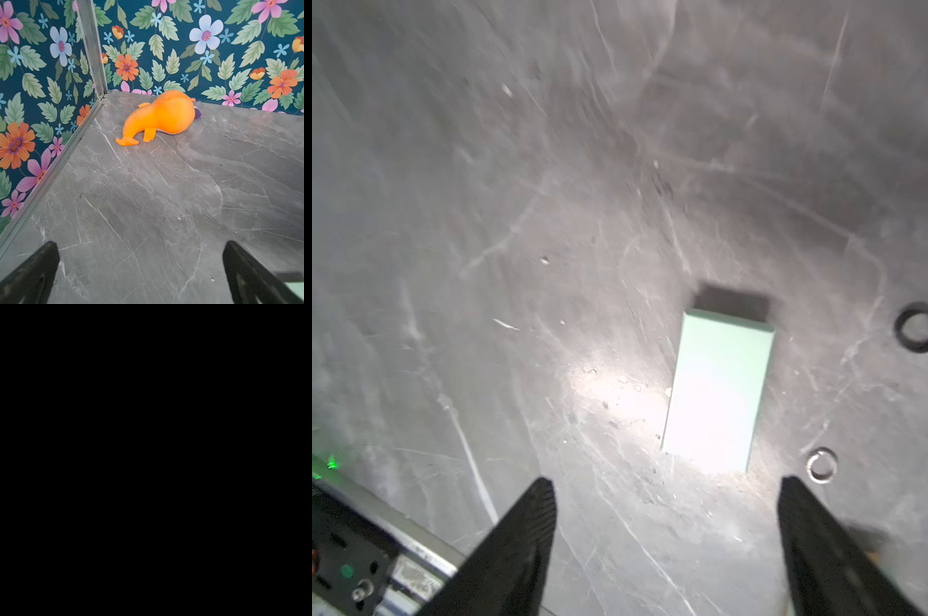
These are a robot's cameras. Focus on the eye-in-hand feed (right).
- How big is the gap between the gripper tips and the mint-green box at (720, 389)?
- 10.6 centimeters.
